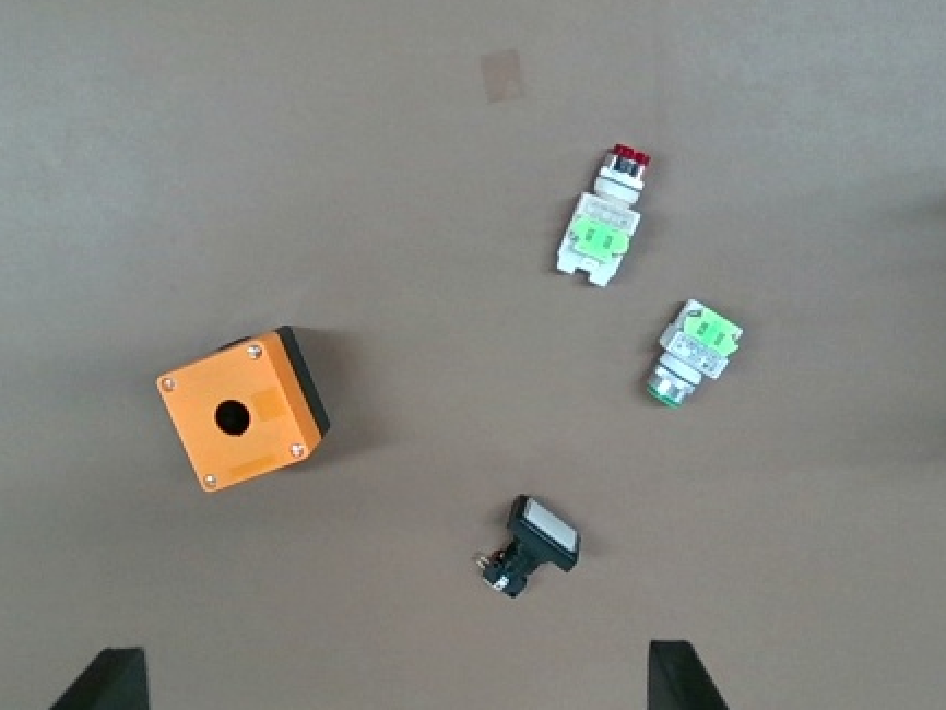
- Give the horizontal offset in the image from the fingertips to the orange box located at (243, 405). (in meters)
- 0.117 meters left.
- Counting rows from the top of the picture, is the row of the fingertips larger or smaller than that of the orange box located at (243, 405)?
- Larger.
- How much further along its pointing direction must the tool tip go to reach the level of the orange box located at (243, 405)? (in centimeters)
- Approximately 34.0 centimeters.
